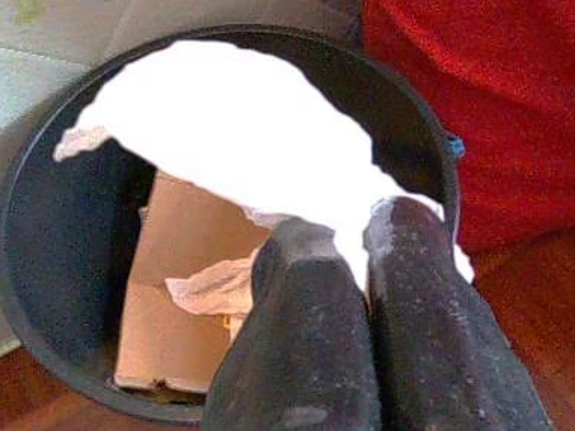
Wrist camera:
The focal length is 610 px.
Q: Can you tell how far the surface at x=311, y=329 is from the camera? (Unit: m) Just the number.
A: 0.060
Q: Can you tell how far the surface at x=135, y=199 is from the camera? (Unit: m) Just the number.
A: 0.517
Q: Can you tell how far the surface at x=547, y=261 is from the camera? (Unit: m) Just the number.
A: 0.622
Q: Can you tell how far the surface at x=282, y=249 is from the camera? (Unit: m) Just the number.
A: 0.076
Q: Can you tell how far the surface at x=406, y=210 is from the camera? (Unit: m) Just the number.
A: 0.084
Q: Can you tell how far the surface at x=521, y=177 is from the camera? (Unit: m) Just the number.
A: 0.537
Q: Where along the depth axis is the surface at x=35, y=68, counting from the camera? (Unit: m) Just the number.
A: 0.436
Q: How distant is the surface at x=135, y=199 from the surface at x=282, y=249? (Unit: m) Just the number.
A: 0.459
